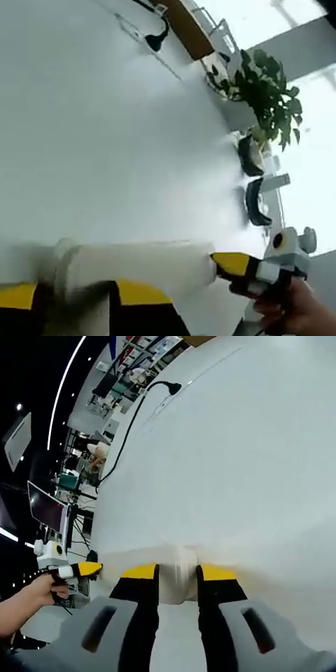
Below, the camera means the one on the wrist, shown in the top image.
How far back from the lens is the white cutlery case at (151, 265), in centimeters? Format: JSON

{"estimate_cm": 15.2}

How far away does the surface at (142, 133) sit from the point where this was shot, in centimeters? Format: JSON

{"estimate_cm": 27.3}

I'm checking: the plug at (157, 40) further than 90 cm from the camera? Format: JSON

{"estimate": false}

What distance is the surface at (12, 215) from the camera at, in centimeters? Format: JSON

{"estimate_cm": 10.9}

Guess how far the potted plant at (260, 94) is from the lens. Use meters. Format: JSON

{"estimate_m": 0.880}

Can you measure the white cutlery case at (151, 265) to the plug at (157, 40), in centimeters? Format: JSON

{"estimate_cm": 39.3}

